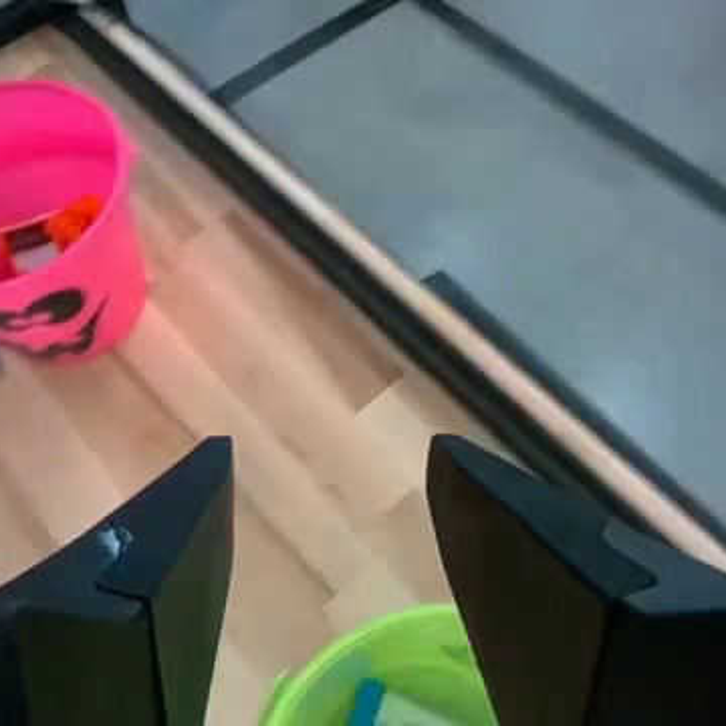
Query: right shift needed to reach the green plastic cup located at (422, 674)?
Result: Yes.
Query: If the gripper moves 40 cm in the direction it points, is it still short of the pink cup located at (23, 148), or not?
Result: No.
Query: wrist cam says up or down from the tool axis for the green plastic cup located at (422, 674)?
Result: Down.
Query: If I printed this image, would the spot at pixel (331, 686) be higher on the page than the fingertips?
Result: No.
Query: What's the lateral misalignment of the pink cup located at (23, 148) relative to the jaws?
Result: Left by 17.8 cm.
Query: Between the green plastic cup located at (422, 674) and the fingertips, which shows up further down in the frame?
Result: The green plastic cup located at (422, 674).
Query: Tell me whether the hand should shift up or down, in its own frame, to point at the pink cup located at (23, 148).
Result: Up.
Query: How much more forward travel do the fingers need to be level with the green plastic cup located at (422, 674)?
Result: 14.7 cm.
